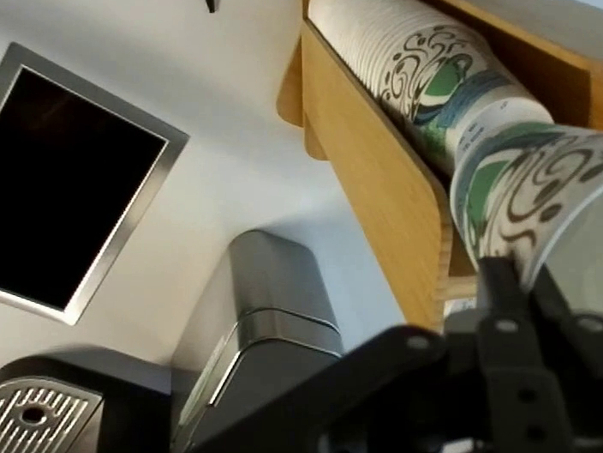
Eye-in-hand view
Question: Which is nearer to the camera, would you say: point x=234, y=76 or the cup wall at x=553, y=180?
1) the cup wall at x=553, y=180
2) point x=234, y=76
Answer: 1

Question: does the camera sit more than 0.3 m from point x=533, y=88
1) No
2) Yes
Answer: 2

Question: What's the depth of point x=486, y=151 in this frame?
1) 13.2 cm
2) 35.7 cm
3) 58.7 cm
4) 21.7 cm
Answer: 4

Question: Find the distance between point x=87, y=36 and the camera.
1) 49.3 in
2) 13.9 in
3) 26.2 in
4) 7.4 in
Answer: 3

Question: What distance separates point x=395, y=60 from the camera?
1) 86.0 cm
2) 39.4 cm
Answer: 2

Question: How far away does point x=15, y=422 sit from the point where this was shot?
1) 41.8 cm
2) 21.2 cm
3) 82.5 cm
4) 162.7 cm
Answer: 3

